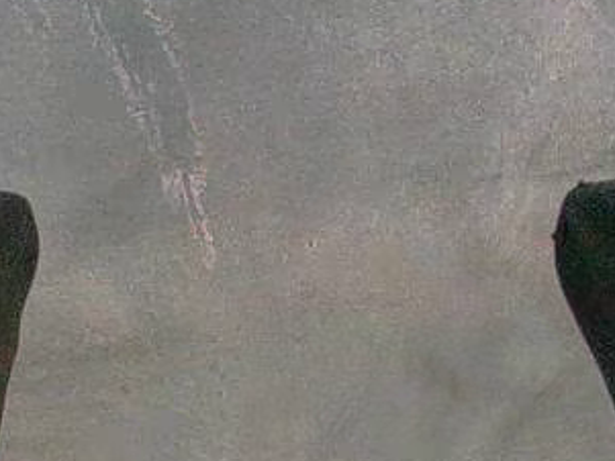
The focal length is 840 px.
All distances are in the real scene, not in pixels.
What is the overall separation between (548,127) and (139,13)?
0.218 metres

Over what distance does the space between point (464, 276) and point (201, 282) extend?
0.157 meters

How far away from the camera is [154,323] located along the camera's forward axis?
515 mm

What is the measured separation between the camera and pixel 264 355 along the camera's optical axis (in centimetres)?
54.5

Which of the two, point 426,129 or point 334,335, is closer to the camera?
point 426,129

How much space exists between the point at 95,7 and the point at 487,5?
0.183 m

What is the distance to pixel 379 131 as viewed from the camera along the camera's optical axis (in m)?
0.431

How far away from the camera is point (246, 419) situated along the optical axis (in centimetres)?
59.2

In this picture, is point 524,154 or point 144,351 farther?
point 144,351

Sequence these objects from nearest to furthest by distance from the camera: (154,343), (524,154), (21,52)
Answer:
1. (21,52)
2. (524,154)
3. (154,343)

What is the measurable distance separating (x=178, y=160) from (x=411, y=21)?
0.139 m

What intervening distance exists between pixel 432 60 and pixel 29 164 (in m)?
0.212

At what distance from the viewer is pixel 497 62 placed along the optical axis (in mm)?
410

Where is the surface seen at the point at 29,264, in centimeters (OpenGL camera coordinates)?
(-3.5, -0.4, -10.3)

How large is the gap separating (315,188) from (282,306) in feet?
0.312

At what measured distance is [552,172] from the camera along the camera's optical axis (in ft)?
1.513

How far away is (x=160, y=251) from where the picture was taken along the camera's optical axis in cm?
47.4

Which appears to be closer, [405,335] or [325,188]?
[325,188]

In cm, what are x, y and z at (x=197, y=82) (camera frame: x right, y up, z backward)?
(-5.4, 7.2, -40.1)

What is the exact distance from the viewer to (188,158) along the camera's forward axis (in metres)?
0.431

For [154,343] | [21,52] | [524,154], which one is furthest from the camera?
[154,343]

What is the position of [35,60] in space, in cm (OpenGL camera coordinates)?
(-13.0, 8.1, -38.4)

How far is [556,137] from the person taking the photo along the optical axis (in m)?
0.445
